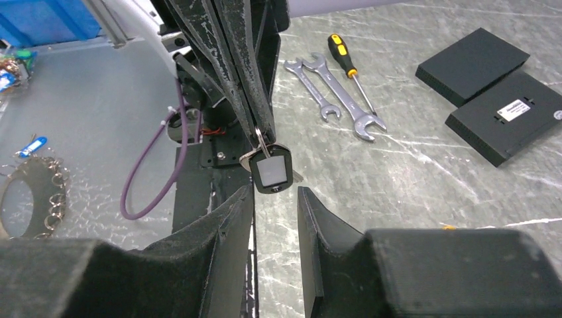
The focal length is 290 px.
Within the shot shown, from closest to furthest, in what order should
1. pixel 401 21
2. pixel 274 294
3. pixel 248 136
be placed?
pixel 248 136 < pixel 274 294 < pixel 401 21

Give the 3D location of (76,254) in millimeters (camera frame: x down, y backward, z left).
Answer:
(11, -33, 24)

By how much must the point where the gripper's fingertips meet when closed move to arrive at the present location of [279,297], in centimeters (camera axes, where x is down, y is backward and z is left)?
(15.5, -20.8, 0.3)

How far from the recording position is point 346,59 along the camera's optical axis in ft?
1.74

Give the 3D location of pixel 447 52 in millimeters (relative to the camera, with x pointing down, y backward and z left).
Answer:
(-186, -506, -286)

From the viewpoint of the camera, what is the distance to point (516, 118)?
0.42 meters

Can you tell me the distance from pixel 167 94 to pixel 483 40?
591 millimetres

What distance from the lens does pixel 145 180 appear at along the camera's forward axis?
1.500ft

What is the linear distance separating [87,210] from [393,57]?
1.939 feet

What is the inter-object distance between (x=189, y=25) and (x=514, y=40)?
0.66 metres

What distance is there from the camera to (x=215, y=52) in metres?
0.12

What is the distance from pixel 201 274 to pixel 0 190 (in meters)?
0.62

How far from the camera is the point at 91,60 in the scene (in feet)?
2.06

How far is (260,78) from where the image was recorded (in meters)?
0.12

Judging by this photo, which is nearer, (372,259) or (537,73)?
(372,259)

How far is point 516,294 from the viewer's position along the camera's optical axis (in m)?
0.03

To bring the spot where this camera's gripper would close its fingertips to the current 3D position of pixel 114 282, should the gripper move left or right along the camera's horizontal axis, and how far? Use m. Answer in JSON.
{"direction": "left", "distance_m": 0.017}

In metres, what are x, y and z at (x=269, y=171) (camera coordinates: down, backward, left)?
(0.007, -0.136, 0.008)

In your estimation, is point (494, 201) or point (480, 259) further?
point (494, 201)

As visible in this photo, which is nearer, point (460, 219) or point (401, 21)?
point (460, 219)

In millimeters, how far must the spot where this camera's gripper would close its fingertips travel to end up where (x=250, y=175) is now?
301

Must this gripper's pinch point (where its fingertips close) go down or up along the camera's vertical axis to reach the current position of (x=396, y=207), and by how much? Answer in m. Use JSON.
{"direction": "down", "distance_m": 0.050}

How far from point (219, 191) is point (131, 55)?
405mm

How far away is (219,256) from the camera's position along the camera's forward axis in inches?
3.09

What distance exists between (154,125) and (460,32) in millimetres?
614

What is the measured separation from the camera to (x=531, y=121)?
42.0 centimetres

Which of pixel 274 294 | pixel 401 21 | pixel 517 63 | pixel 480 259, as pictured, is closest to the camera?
pixel 480 259
